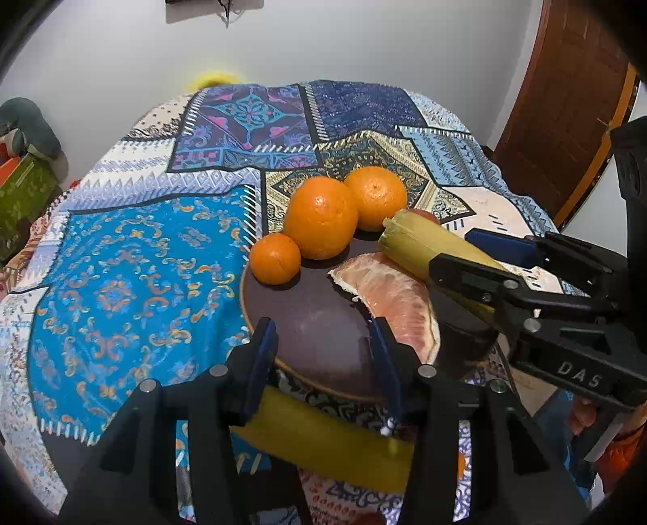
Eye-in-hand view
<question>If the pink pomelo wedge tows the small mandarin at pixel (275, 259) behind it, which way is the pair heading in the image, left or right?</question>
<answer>right</answer>
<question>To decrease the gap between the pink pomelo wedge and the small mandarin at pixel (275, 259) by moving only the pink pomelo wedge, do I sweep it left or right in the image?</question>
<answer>left</answer>
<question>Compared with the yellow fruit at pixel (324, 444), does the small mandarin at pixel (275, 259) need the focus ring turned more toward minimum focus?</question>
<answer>no</answer>
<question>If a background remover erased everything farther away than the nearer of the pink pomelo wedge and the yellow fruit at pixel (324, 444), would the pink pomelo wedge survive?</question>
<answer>no</answer>
